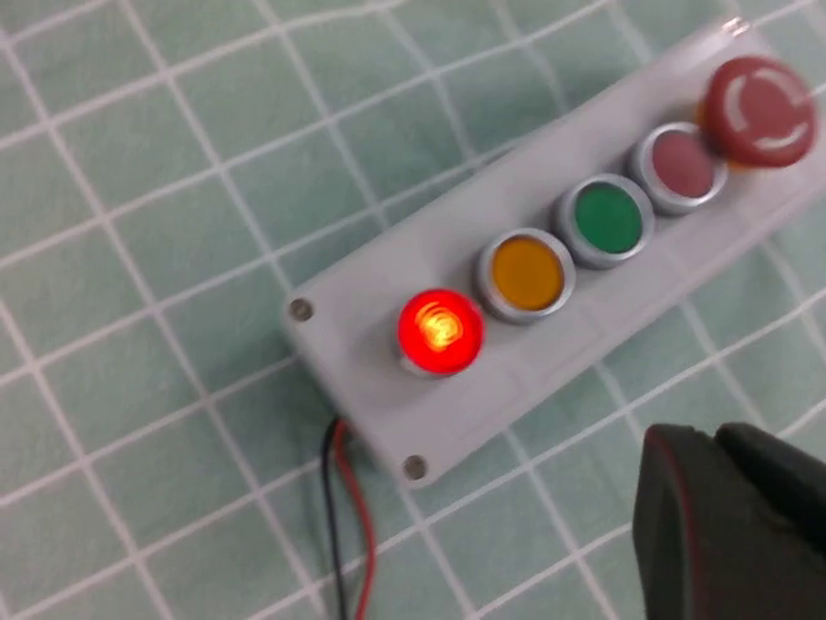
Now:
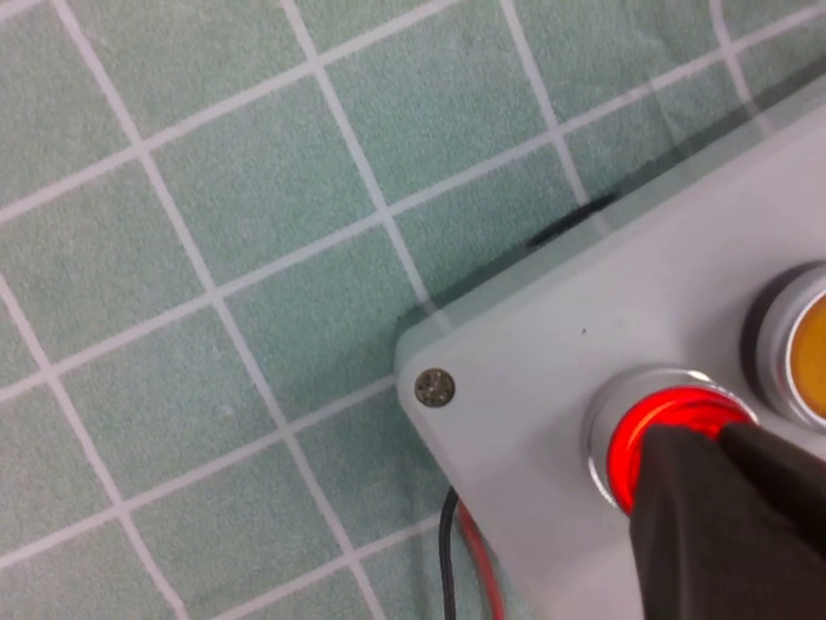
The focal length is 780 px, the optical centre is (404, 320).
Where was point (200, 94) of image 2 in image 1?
[148, 183]
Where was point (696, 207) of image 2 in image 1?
[438, 212]
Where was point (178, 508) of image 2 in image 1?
[126, 460]
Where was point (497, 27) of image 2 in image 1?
[333, 147]
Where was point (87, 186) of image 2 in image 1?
[68, 240]
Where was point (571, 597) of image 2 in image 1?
[391, 427]
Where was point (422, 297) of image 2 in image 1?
hidden
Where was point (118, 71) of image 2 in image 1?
[93, 169]
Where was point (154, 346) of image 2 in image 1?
[111, 345]
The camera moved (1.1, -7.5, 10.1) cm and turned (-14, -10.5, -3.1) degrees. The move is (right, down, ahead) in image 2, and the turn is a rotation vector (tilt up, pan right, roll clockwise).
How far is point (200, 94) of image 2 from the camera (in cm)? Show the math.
In image 1: (148, 183)
Lens distortion: small
Corrected for the turn = (148, 183) rotated by (14, 10.5, 3.1) degrees = (299, -27)
Parallax in y = -27 - 94 = -121 px
Pixels from centre = -27 - 320 = -347 px
Depth = (focal length × move down - pixels from centre × move ahead) / parallax = (780 × (-7.5) - (-347) × 10.1) / (-121) = (-5850 - (-3504.7)) / (-121) = -2345.3 / (-121) = 19.4 cm
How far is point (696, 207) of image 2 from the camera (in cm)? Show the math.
In image 1: (438, 212)
Lens distortion: small
Corrected for the turn = (438, 212) rotated by (14, 10.5, 3.1) degrees = (604, 7)
Parallax in y = 7 - 207 = -200 px
Pixels from centre = 7 - 320 = -313 px
Depth = (focal length × move down - pixels from centre × move ahead) / parallax = (780 × (-7.5) - (-313) × 10.1) / (-200) = (-5850 - (-3161.3)) / (-200) = -2688.7 / (-200) = 13.4 cm
